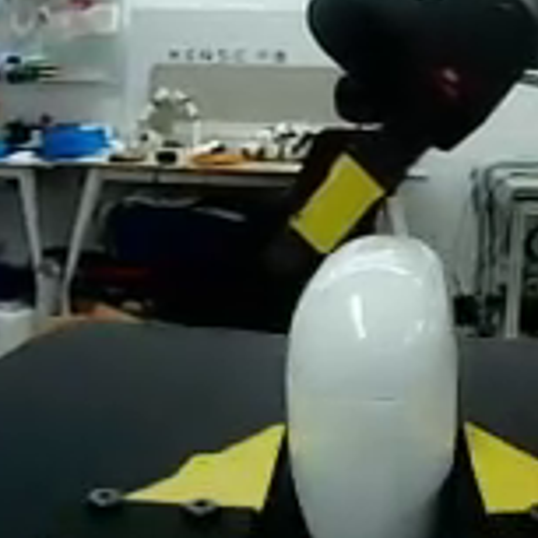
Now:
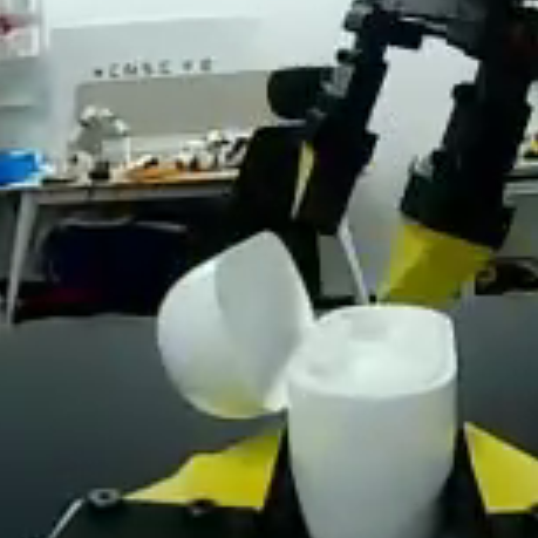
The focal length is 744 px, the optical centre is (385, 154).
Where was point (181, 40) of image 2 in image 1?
[258, 30]
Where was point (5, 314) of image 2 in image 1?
[62, 283]
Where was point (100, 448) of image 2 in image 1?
[120, 454]
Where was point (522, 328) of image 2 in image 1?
[525, 365]
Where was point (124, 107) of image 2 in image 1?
[197, 90]
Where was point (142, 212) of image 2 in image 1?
[205, 197]
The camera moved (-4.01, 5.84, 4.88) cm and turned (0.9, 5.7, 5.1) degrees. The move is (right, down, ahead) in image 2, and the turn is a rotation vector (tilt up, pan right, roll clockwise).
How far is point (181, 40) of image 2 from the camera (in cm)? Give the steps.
Match in image 1: (258, 30)
Lens distortion: too large to triangulate
Estimated depth ≈ 304.8 cm
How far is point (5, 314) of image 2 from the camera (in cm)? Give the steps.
Match in image 1: (62, 283)
Lens distortion: too large to triangulate
Estimated depth ≈ 245.2 cm
